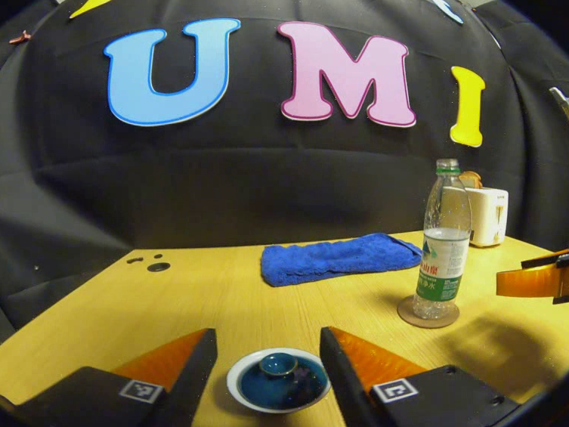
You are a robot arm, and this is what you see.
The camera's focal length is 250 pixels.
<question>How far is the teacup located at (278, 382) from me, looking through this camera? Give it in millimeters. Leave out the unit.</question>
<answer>139</answer>
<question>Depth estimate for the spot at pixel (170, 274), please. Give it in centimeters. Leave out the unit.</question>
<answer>44.5</answer>
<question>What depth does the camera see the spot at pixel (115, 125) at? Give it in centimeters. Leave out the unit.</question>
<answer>42.3</answer>
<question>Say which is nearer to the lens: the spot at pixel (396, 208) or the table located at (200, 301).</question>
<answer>table located at (200, 301)</answer>
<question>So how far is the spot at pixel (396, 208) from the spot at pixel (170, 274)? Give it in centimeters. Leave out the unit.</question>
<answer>58.8</answer>
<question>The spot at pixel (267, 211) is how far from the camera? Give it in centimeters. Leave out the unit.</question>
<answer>56.5</answer>
